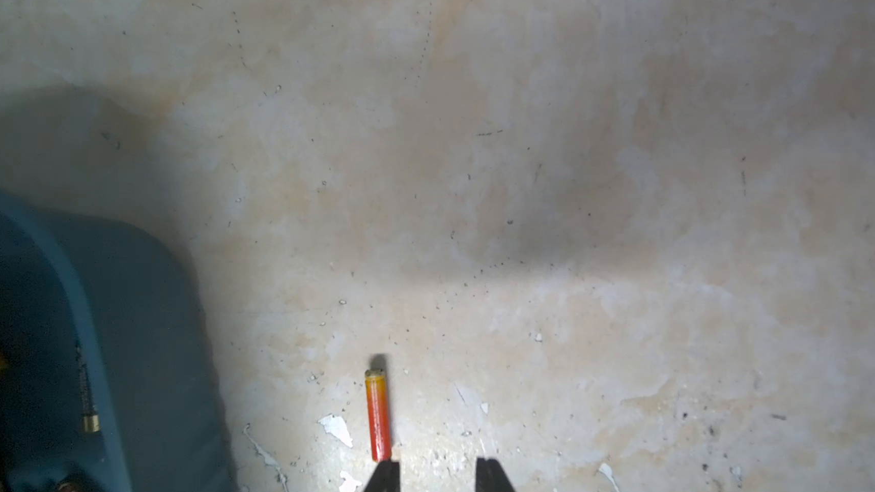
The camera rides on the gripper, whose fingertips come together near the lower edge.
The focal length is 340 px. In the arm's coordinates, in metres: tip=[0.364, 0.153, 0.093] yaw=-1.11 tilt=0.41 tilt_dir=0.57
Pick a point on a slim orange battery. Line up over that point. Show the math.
Slim orange battery: pixel (376, 387)
Where the gripper would land: (429, 383)
Error right in the picture ≈ -0.025 m
Error up in the picture ≈ 0.000 m
Picture right, in the arm's axes = (cos(yaw), sin(yaw)) = (cos(-1.11), sin(-1.11)) = (0.445, -0.896)
Picture up, in the arm's axes = (-sin(yaw), cos(yaw)) = (0.896, 0.445)
Move = error right × picture right + error up × picture up = -0.025 × (0.445, -0.896) + 0.000 × (0.896, 0.445) = (-0.011, 0.022) m
Target = tip + move = (0.364, 0.153) + (-0.011, 0.022) = (0.353, 0.175) m
Distance to move = √((-0.011)² + 0.022²) = 0.025 m
Already lined up (within 0.02 m)? 0.025 ≥ 0.02, so no
